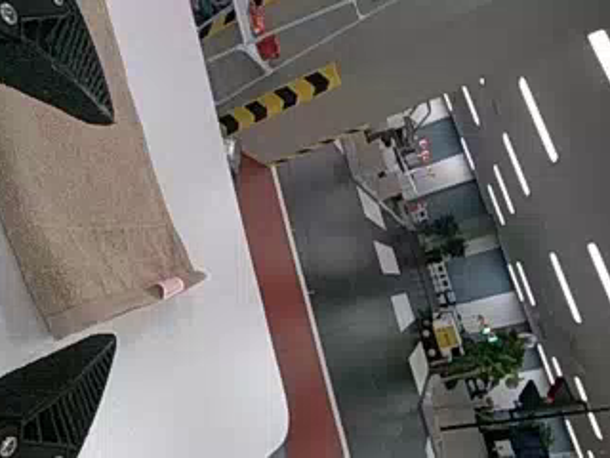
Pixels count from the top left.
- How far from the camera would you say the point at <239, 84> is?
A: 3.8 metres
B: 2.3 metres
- B
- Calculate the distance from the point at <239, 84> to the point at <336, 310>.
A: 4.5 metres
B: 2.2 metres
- B
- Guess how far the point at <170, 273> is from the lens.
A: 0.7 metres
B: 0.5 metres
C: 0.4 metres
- C
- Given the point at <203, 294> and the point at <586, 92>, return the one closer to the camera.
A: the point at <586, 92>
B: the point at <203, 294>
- B
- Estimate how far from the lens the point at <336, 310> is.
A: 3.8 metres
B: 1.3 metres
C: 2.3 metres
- A
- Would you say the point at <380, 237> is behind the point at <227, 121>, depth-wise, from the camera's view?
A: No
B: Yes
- B
